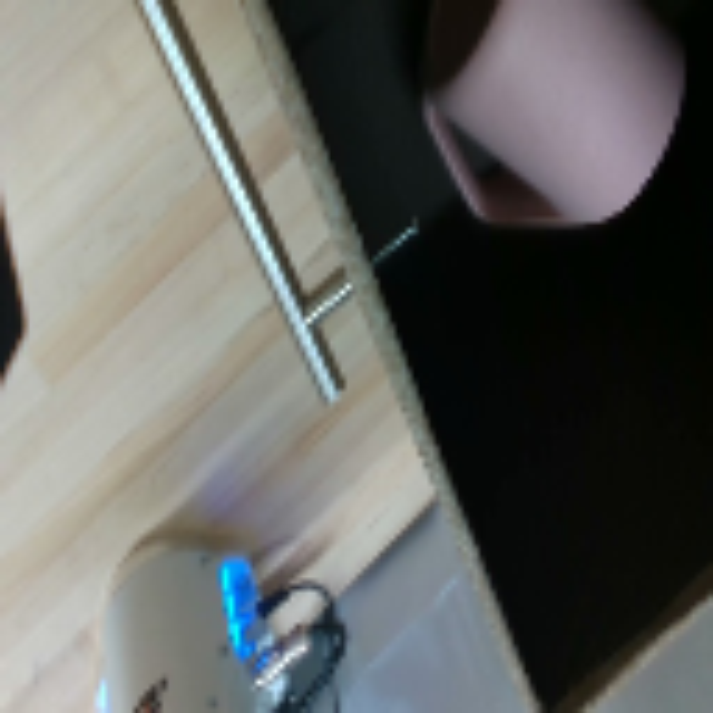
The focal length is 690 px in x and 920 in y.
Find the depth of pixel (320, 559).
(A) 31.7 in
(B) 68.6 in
(A)
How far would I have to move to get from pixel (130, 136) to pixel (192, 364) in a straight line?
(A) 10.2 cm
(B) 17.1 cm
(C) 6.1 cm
(B)
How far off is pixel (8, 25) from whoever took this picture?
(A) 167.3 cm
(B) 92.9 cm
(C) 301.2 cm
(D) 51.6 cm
(D)
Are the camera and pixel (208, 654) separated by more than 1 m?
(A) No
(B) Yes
(A)
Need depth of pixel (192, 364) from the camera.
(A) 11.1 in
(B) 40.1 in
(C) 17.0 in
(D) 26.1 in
(D)
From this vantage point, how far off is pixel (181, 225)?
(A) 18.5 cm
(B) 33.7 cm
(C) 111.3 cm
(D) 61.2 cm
(D)
